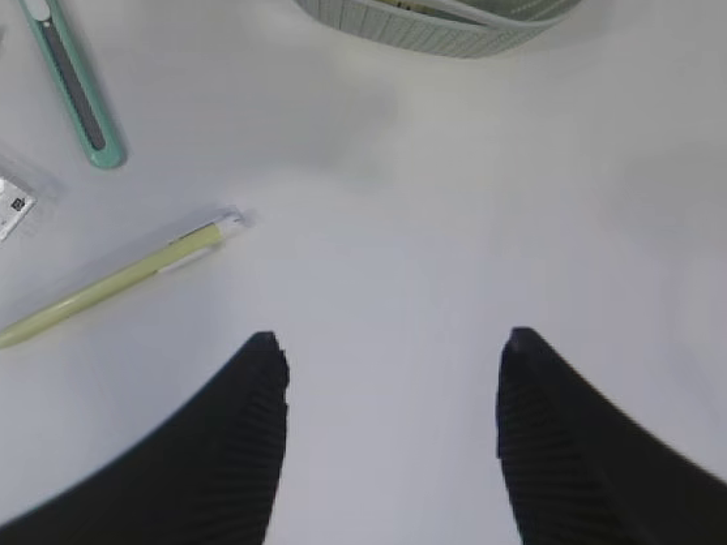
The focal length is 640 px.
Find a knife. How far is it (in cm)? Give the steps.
Location: (60, 56)
Edge pixels: (42, 54), (74, 40)
Size in the image = sqrt((74 - 42)**2 + (54 - 40)**2) = 35 px
Physical size ~ 1.7 cm
Distance = focal length * physical size / size in the image = 640 * 1.7 / 35 = 31.1 cm
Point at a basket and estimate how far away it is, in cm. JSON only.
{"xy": [432, 24], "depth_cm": 28.2}
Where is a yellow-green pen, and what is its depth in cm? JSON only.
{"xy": [120, 279], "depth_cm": 31.2}
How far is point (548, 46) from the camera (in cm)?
37.2
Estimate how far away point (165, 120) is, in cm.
33.2
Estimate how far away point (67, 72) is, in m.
0.319
